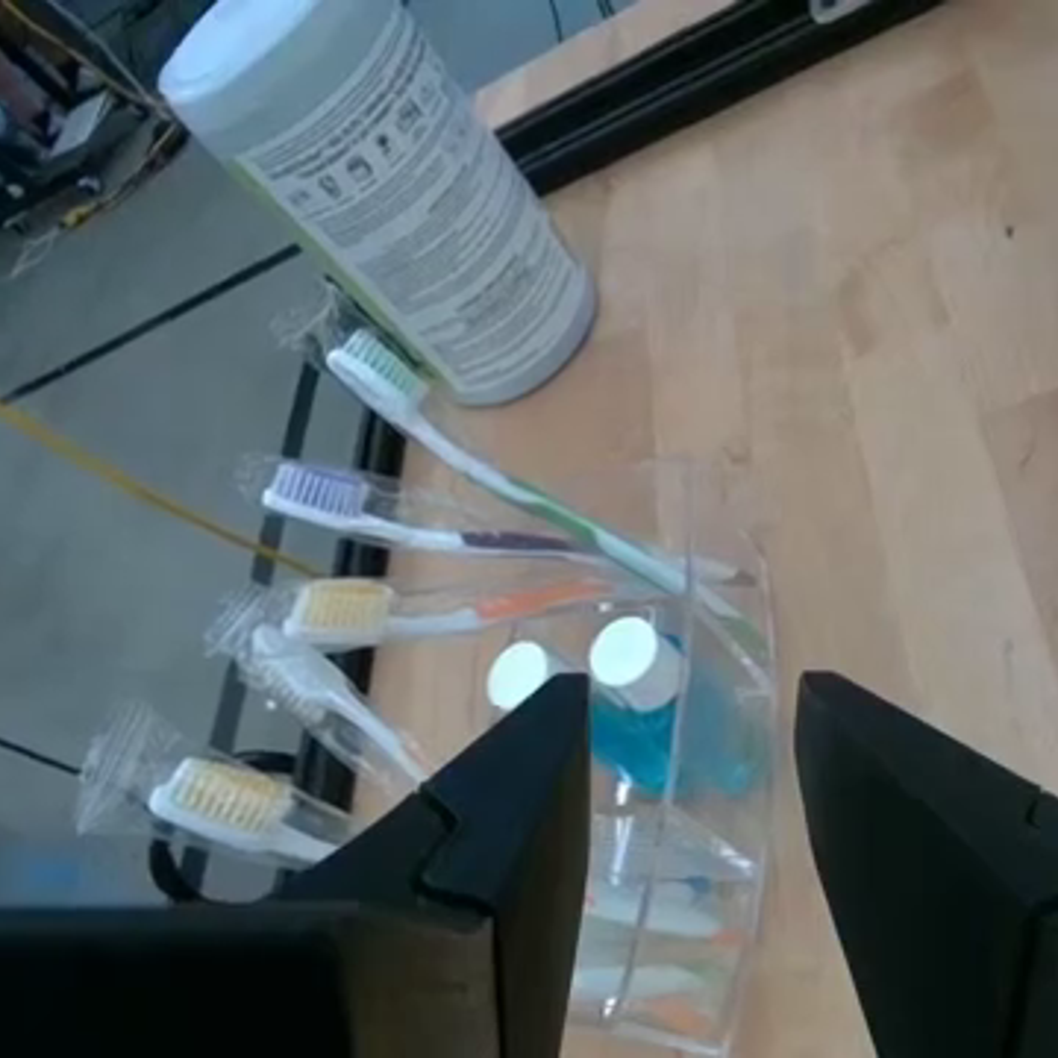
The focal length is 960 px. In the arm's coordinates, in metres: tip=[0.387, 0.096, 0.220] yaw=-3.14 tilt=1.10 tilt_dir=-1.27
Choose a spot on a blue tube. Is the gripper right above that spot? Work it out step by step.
Blue tube: pixel (636, 706)
Spot straight below the gripper: (1039, 1041)
Gap right in the image ≈ -0.078 m
Gap up in the image ≈ 0.084 m
Image right, in the arm's axes = (cos(yaw), sin(yaw)) = (cos(-3.14), sin(-3.14)) = (-1.000, -0.002)
Image up, in the arm's axes = (-sin(yaw), cos(yaw)) = (0.002, -1.000)
Move = gap right × image right + gap up × image up = -0.078 × (-1.000, -0.002) + 0.084 × (0.002, -1.000) = (0.078, -0.084) m
New position = tip + move = (0.387, 0.096) + (0.078, -0.084) = (0.465, 0.012) m
Distance to move = √(0.078² + (-0.084)²) = 0.115 m
Lined up (within 0.02 m)? 0.115 ≥ 0.02, so no
